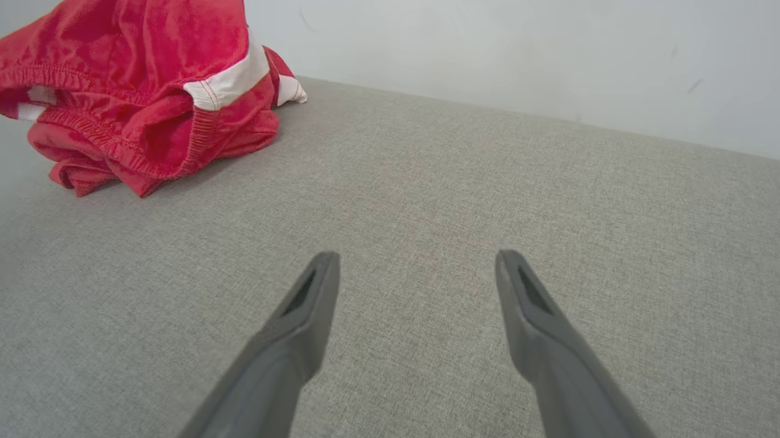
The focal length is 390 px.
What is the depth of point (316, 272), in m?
0.095
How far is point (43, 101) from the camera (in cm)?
28.3
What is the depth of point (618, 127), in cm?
51.0
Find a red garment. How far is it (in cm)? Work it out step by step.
Pixel: (140, 79)
Endpoints: (30, 129), (250, 37)
Span in the image = sqrt((250 - 30)^2 + (129 - 37)^2) = 238 px
True span ≈ 18.0 cm
Depth = focal length * true span / span in the image = 390 * 18.0 / 238 = 29.5 cm
